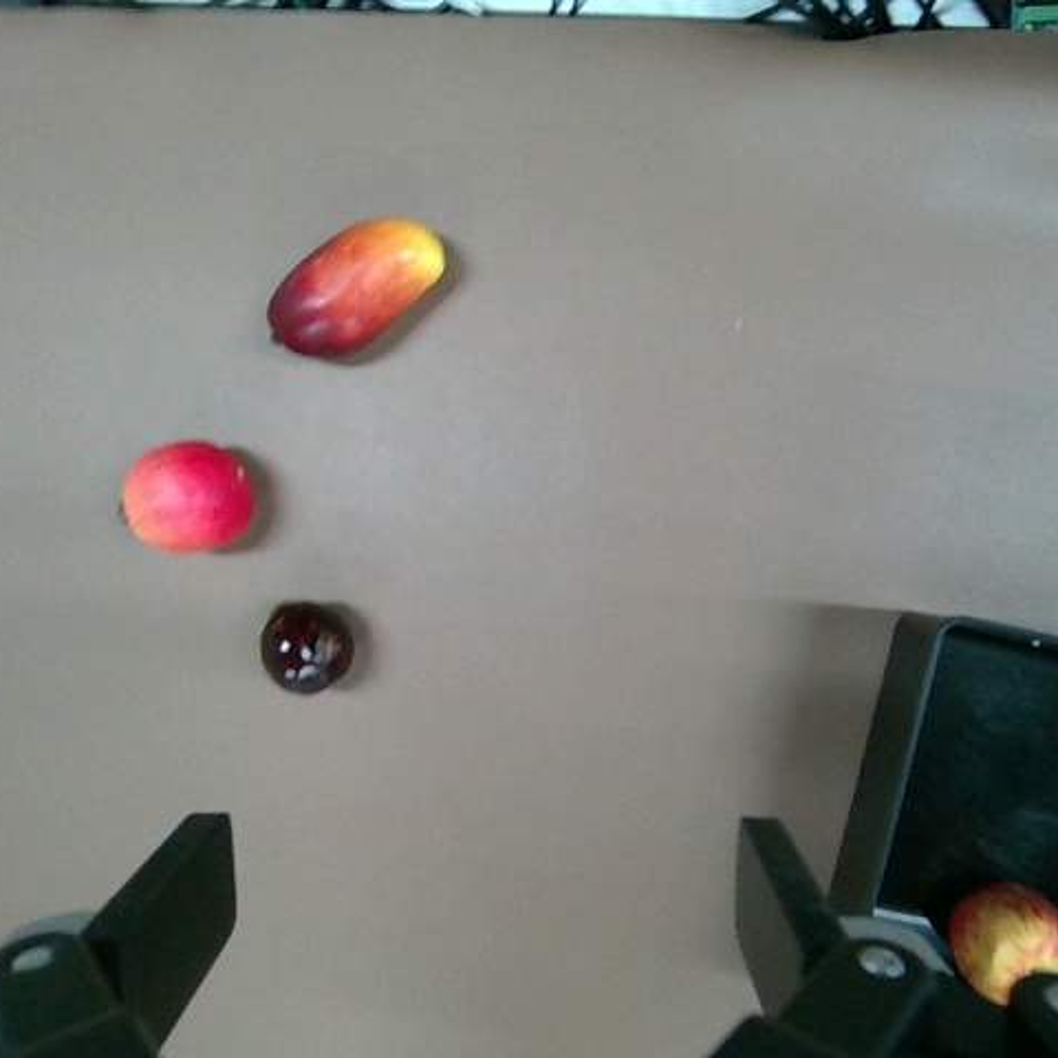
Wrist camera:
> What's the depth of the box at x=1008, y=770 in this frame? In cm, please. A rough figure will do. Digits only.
54
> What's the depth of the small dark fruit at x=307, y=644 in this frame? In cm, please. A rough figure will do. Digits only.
54
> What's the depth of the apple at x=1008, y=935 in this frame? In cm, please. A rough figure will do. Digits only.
48
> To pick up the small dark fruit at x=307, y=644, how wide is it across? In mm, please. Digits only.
58
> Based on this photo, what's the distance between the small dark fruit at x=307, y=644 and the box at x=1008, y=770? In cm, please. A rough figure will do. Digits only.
45
